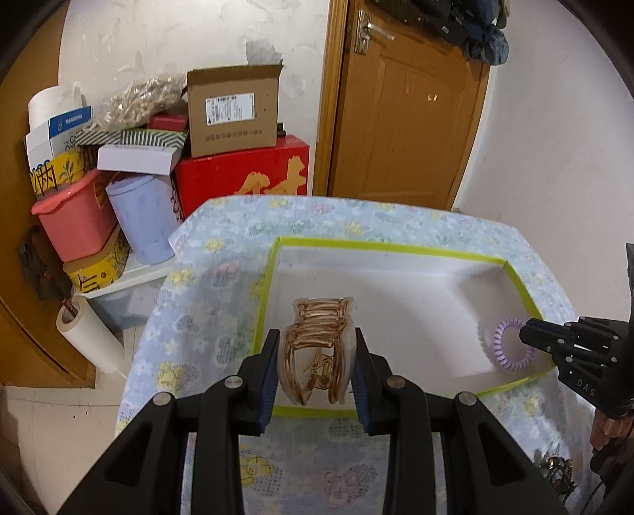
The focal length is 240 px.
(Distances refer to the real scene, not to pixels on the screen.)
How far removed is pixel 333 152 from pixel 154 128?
0.638 meters

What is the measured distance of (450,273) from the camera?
9.58 inches

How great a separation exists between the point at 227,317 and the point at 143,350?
8.2cm

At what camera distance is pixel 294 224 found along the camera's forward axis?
29.9cm

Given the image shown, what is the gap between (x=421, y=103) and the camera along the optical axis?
2.515ft

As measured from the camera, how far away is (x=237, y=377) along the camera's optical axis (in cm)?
7.5

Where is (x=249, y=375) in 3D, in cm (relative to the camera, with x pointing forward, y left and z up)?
(7.8, 2.2, -3.6)

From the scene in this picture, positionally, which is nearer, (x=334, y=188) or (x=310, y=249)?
(x=310, y=249)

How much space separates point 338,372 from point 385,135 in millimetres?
988

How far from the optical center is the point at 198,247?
0.836ft

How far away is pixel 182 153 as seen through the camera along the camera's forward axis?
1.800 ft

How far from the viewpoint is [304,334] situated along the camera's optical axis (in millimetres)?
106

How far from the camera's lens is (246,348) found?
0.570 feet

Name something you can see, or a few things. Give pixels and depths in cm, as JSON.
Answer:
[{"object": "wooden door", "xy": [408, 103], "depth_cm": 75.6}, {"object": "white box", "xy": [380, 273], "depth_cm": 23.8}]

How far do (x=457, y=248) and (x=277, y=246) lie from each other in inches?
9.63

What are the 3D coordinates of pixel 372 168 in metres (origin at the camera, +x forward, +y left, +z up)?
(0.931, -0.244, 0.429)

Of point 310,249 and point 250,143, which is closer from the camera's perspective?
point 310,249

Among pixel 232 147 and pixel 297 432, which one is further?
pixel 232 147
